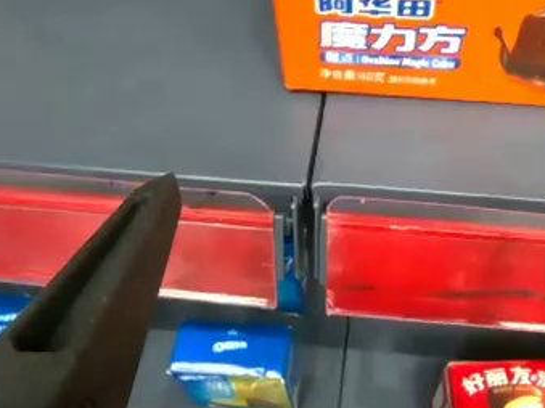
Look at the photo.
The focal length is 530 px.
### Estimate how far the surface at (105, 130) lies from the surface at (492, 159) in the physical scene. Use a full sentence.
A straight line from the surface at (492, 159) to the surface at (105, 130) would be 14.6 centimeters long.

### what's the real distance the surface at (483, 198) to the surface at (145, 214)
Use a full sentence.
Measured in 3D, the distance from the surface at (483, 198) to the surface at (145, 214) is 11.4 centimeters.

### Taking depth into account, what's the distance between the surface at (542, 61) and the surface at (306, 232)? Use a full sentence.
Measured point to point, the surface at (542, 61) and the surface at (306, 232) are 10.6 centimeters apart.

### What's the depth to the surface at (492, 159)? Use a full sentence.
The camera sees the surface at (492, 159) at a depth of 17.9 centimeters.

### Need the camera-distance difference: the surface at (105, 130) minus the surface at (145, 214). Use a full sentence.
The depth of the surface at (105, 130) exceeds that of the surface at (145, 214) by 10.4 centimeters.

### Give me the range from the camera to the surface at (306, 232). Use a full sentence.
The camera is separated from the surface at (306, 232) by 20.0 centimeters.

